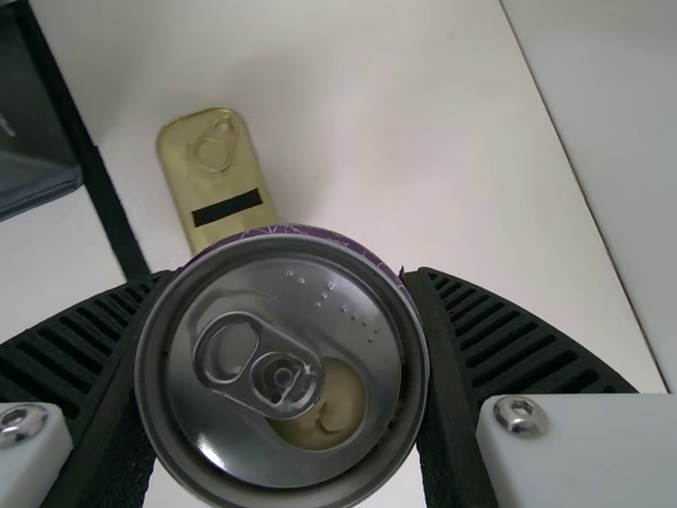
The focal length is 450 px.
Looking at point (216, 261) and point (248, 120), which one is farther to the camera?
point (248, 120)

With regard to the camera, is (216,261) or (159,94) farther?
(159,94)

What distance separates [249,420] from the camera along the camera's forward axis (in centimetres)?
8.4

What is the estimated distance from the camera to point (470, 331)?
0.091 m

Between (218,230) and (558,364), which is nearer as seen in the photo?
(558,364)

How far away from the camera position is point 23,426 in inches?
2.42

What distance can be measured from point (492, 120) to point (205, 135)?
0.196m

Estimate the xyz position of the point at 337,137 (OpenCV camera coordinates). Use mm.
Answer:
(-1, -81, 314)

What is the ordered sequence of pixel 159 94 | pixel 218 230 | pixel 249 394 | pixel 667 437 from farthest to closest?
pixel 159 94 → pixel 218 230 → pixel 249 394 → pixel 667 437

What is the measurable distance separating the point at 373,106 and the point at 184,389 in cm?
26.9

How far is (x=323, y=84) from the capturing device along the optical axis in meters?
0.314

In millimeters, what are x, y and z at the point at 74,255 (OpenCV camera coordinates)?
(-183, 1, 305)

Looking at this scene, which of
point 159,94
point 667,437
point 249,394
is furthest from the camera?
point 159,94

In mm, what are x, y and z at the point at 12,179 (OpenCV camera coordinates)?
(-197, -45, 263)

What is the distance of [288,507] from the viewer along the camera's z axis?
0.268 feet

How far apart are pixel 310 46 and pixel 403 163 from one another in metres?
0.105

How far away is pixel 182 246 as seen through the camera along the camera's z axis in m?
0.308

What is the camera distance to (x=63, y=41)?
1.006ft

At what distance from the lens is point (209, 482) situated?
3.21 inches

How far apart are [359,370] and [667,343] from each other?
0.319m

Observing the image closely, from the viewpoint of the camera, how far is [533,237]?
31.8 cm

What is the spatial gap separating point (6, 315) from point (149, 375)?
29.4cm

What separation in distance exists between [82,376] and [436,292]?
0.245ft
